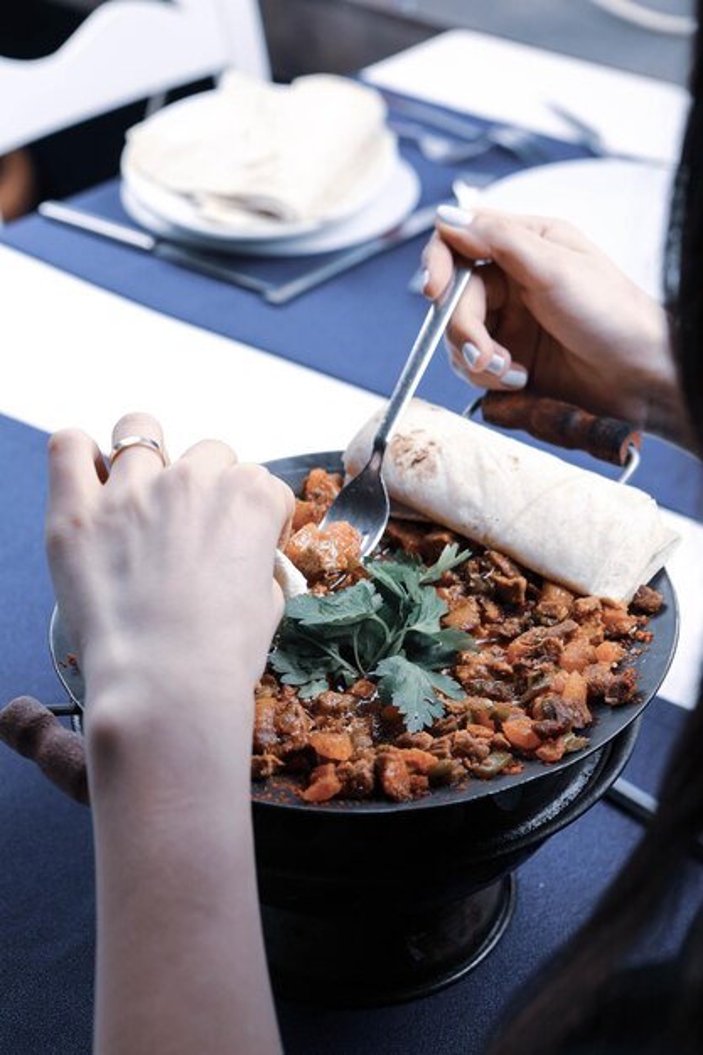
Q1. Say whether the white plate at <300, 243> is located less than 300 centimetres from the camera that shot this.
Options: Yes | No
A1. Yes

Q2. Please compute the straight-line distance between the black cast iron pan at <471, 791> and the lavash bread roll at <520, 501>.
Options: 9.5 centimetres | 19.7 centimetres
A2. 19.7 centimetres

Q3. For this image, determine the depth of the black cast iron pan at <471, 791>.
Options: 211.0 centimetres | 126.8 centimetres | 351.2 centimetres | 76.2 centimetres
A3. 76.2 centimetres

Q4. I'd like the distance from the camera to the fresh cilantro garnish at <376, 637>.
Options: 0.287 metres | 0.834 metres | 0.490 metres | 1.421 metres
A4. 0.834 metres

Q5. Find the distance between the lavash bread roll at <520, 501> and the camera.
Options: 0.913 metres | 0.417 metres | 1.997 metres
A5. 0.913 metres

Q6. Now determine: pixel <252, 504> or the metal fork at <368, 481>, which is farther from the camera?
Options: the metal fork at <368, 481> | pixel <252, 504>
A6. the metal fork at <368, 481>

